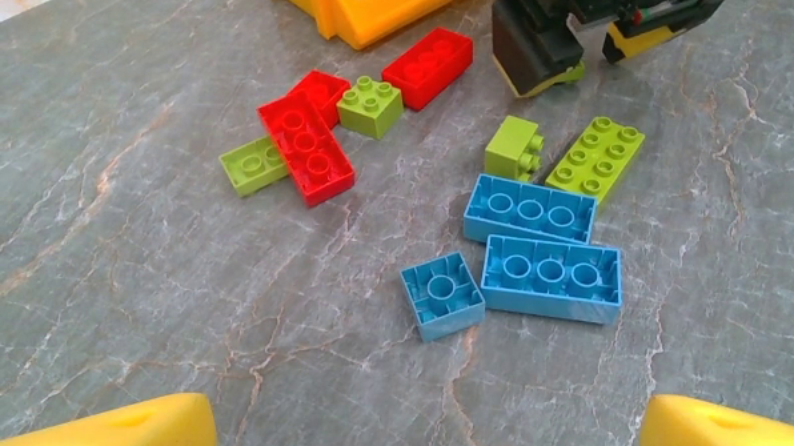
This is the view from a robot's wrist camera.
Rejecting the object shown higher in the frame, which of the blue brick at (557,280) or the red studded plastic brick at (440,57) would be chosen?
the blue brick
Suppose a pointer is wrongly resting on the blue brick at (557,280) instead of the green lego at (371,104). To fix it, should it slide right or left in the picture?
left
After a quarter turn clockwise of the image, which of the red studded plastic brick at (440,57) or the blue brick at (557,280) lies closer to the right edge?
the red studded plastic brick
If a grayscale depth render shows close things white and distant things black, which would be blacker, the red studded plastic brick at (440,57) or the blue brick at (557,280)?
the red studded plastic brick
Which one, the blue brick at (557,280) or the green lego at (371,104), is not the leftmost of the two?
the blue brick
